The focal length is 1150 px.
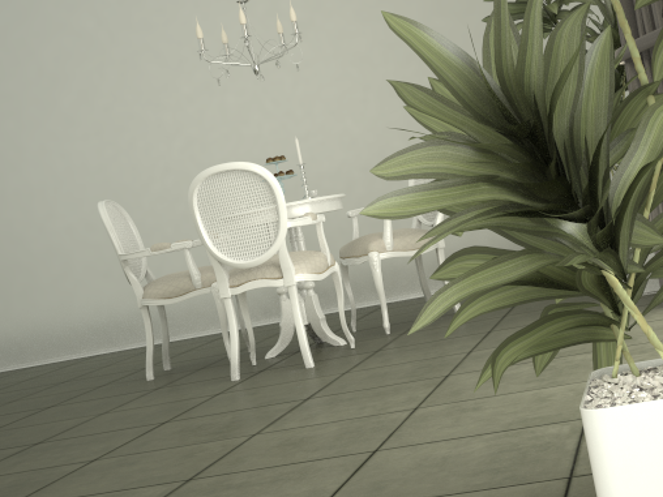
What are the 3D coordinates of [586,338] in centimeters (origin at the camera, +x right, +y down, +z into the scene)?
(41, 15, 184)

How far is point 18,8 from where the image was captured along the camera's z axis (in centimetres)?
953

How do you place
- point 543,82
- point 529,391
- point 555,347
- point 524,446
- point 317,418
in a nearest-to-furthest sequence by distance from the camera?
1. point 543,82
2. point 555,347
3. point 524,446
4. point 529,391
5. point 317,418

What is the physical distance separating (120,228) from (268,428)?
303 centimetres

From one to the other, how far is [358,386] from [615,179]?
3.23 meters

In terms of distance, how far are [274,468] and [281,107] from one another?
583cm

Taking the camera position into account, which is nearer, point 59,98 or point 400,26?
point 400,26

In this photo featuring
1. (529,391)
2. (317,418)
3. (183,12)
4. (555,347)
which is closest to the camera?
(555,347)

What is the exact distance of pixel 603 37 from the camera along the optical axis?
1562mm

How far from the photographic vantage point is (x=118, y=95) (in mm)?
9356

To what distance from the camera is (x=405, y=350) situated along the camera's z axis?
564cm

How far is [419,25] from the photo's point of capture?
5.00 ft

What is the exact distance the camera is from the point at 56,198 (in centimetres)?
956

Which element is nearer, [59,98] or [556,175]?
[556,175]

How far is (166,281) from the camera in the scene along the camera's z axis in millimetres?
6663

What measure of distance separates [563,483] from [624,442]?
107cm

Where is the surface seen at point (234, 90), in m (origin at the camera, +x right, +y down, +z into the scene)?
(-0.76, -1.24, 9.09)

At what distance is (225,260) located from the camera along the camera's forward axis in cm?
576

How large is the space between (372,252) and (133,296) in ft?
11.3

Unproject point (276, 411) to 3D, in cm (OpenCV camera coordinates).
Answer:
(-21, 63, 453)

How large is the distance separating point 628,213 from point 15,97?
866cm

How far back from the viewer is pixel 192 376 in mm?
6435

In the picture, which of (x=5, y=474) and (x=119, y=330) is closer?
(x=5, y=474)
